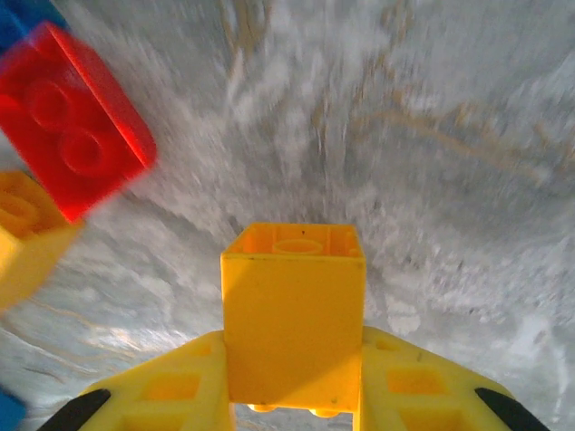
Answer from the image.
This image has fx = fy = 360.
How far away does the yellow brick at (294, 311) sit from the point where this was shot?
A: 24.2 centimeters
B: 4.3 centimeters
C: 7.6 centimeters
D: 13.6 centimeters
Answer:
C
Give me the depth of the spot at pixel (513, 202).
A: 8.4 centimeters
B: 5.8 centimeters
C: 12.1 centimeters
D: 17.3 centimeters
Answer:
C
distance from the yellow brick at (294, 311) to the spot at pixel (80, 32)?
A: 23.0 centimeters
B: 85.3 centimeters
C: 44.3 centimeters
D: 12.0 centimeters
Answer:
D
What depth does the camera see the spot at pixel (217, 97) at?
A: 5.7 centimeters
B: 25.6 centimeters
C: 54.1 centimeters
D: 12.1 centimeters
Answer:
D
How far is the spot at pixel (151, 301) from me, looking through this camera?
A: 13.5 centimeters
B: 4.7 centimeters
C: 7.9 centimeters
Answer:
A
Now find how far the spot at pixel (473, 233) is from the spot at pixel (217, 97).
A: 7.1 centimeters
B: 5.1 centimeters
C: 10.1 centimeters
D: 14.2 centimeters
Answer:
C
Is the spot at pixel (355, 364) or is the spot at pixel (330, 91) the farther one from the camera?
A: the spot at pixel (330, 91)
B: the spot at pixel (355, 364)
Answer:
A
